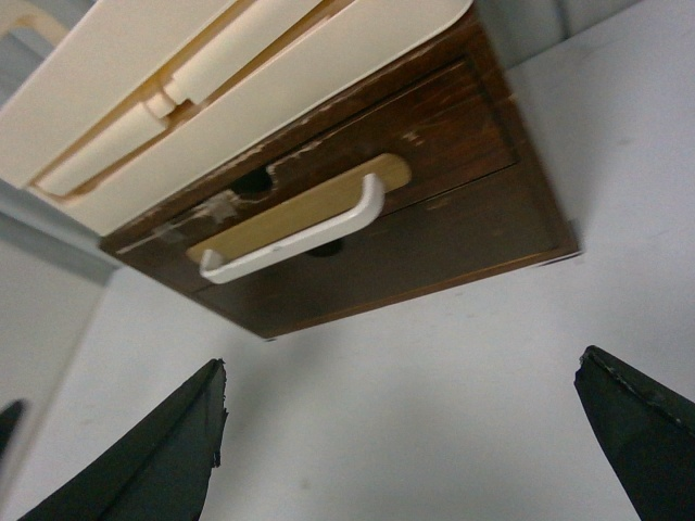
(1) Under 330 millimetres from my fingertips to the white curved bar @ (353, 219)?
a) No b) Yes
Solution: b
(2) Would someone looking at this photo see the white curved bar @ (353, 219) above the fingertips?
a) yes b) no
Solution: a
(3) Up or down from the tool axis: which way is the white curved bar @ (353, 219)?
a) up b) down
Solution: b
